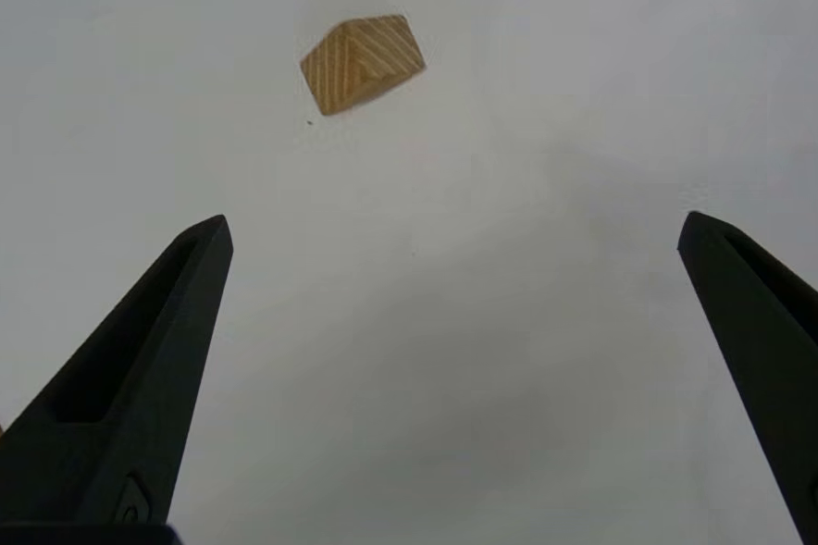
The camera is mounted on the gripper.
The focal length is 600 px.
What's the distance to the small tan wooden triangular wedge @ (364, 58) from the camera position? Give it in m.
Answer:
0.226
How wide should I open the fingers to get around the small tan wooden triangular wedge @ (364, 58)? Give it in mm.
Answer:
30
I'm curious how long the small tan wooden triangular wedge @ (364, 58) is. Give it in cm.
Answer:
4.7
